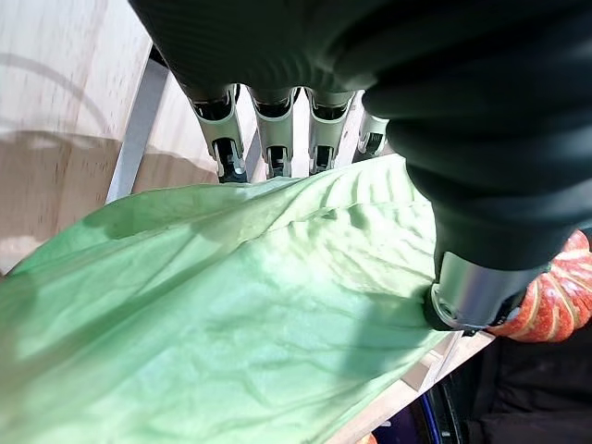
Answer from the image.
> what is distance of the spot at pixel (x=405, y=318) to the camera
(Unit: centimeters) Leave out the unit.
10.0
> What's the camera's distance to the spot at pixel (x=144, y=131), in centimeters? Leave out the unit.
17.3
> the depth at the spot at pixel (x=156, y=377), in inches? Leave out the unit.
3.4
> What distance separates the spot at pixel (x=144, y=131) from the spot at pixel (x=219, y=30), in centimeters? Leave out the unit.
13.6
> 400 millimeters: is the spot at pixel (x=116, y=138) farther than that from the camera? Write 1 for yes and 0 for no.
0
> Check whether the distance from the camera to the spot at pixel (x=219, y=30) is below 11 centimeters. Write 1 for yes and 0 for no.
1
